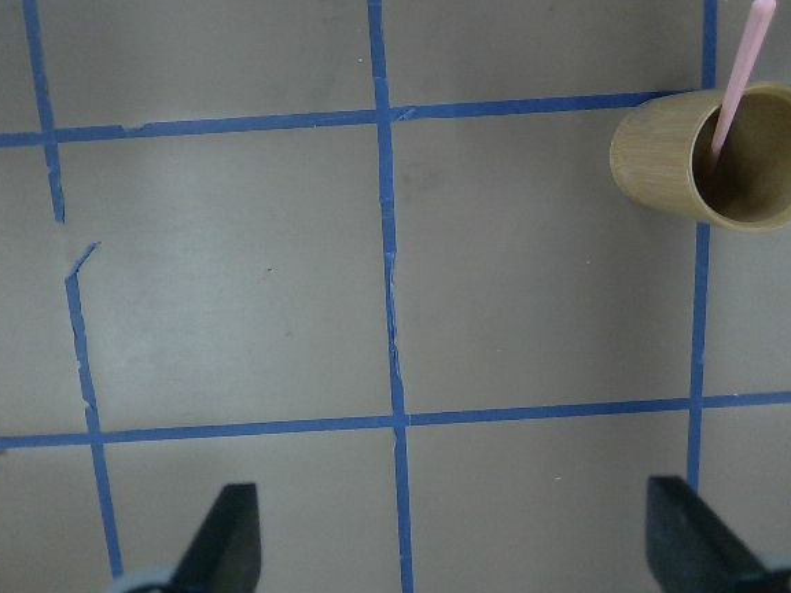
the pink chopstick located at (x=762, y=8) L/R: right
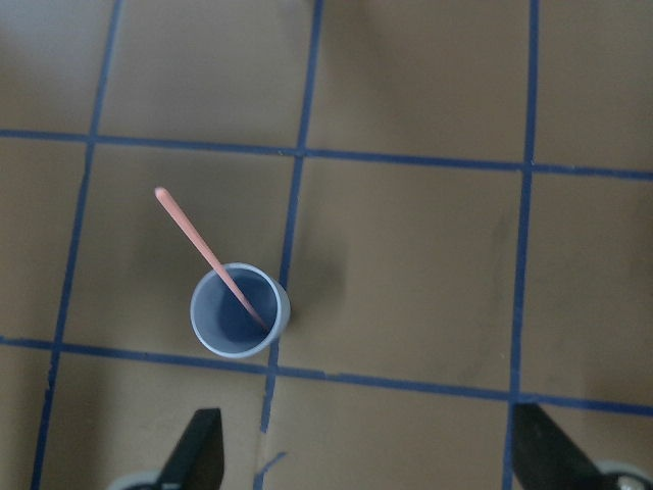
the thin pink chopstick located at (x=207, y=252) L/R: left
